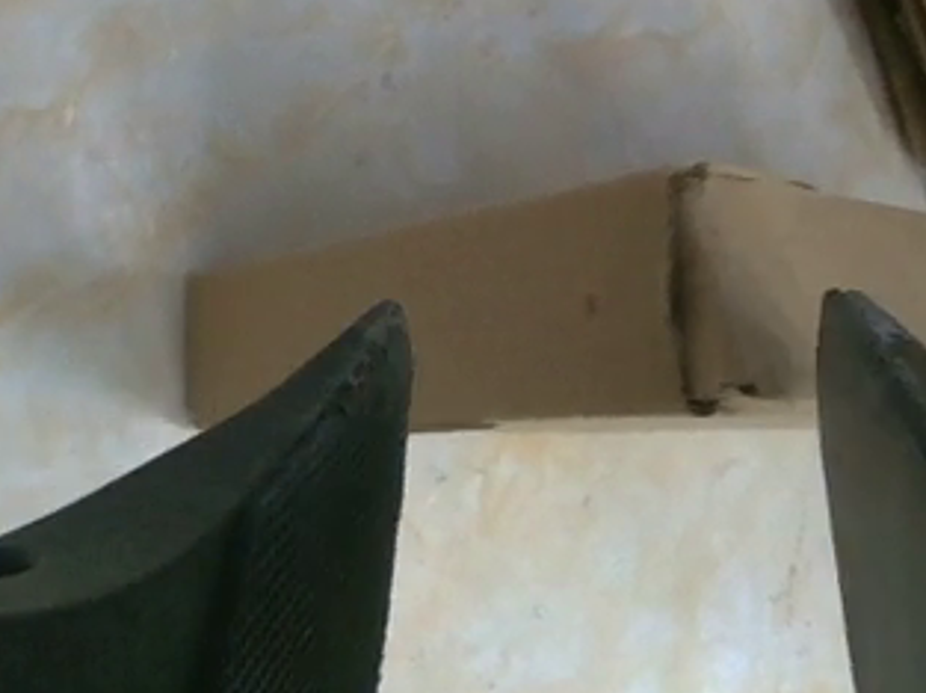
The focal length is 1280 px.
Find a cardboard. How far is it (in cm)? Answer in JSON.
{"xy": [613, 303], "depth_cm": 16.7}
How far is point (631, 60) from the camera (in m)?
0.340
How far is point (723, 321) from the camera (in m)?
0.158
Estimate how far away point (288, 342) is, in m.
0.223
